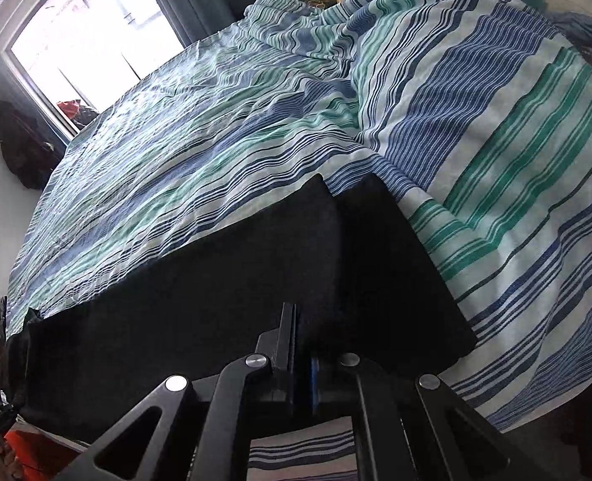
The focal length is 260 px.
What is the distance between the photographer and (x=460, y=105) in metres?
0.127

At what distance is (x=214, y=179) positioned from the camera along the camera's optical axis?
0.886ft

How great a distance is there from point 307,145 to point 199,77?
24.92 inches

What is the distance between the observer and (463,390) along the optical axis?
98 millimetres

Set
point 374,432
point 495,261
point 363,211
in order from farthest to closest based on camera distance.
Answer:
point 363,211
point 495,261
point 374,432

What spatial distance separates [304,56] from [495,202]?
0.453m

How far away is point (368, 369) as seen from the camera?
7.3 centimetres

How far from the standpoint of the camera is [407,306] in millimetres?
120

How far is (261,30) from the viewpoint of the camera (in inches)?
20.70

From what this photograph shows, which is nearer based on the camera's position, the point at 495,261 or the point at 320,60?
the point at 495,261

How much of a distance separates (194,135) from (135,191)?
0.455 ft

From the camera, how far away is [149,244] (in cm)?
25.8

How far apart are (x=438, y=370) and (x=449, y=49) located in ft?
0.683

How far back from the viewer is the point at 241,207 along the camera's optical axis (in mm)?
228

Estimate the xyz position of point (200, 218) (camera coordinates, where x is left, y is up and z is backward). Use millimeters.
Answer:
(95, 22, -244)

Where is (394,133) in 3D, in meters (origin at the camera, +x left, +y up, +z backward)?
(-0.075, 0.082, -0.175)

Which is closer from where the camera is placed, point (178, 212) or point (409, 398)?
point (409, 398)

